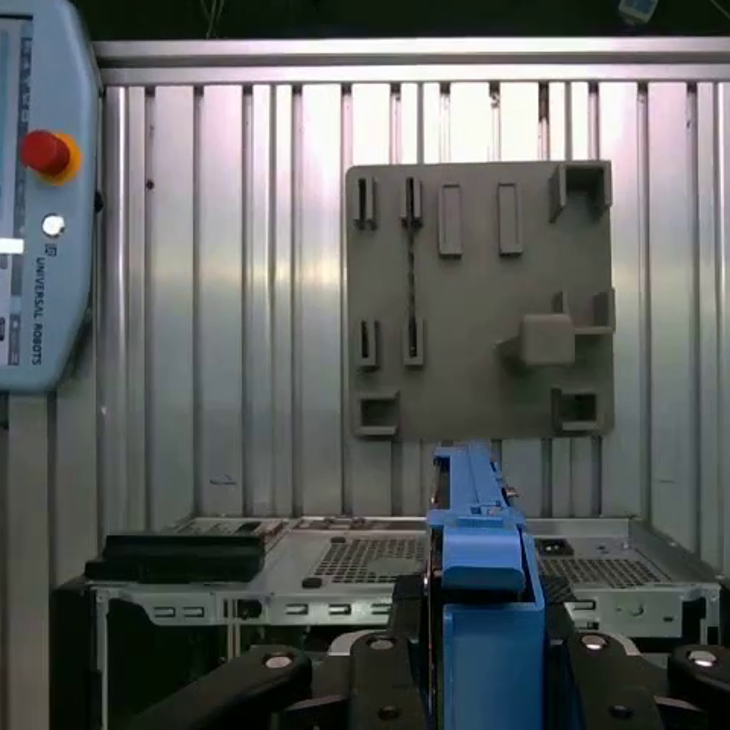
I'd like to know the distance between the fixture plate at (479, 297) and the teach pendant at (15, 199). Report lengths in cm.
36
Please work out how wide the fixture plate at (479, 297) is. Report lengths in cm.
20
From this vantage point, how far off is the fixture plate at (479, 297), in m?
0.48
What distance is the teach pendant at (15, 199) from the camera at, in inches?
18
